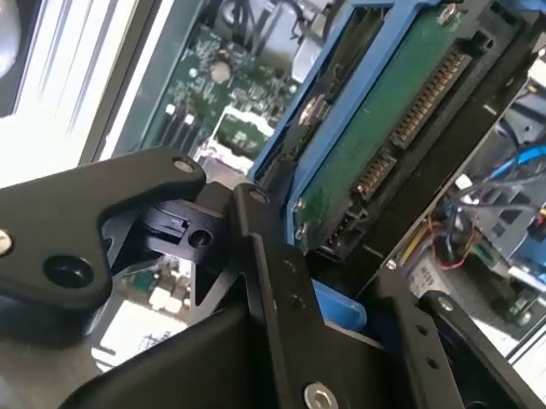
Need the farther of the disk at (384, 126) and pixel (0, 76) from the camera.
The more distant is pixel (0, 76).
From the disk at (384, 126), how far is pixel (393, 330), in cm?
Just about 5.0cm.
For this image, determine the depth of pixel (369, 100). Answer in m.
About 0.122m from the camera.
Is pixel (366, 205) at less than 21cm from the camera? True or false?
true
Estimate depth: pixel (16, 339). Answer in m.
Around 0.065m.
